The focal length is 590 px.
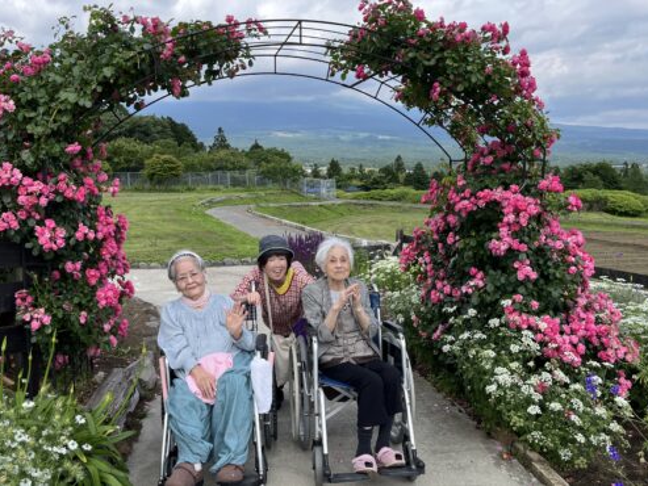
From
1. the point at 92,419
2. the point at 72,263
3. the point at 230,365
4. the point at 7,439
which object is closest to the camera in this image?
the point at 7,439

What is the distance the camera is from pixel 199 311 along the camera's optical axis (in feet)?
11.2

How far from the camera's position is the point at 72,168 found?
3.98 m

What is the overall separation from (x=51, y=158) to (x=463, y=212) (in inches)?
113

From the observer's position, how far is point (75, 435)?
2.62 metres

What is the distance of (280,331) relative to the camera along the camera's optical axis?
3.95 m

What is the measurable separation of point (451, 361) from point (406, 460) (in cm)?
127

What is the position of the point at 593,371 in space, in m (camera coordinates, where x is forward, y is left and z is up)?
(3.94, -1.78, -0.85)

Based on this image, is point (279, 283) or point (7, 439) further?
point (279, 283)

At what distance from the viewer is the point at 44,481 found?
211 centimetres

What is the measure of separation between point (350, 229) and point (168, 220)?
608cm

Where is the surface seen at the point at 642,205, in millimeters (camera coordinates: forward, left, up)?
(22380, -11878, 1399)

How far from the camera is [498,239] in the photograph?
417cm

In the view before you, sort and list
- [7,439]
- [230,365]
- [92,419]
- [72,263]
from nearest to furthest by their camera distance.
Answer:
[7,439], [92,419], [230,365], [72,263]

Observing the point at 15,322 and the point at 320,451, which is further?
the point at 15,322

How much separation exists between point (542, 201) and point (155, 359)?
11.2 ft

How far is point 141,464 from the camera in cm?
332

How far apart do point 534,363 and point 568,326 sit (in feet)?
1.12

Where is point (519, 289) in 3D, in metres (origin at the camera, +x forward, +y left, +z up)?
(4.09, -1.35, -0.32)

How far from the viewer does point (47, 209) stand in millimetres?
3802

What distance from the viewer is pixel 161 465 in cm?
308

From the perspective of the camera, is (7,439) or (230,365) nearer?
(7,439)

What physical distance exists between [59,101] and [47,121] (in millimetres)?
149
